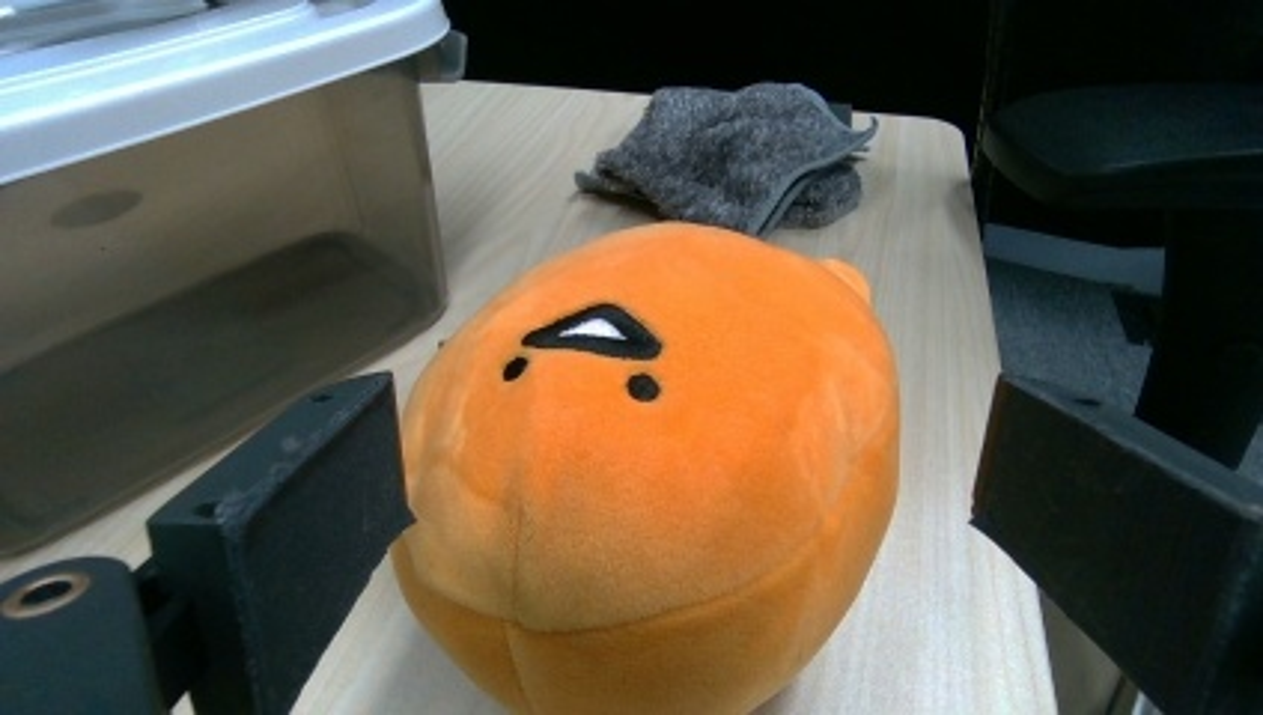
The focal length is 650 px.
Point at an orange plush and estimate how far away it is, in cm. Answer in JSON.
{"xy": [650, 412], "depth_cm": 11.4}
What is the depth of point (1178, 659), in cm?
6.6
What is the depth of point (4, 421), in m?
0.21
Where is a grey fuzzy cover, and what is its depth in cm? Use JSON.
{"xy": [734, 156], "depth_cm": 35.5}
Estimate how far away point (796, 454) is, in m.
0.12
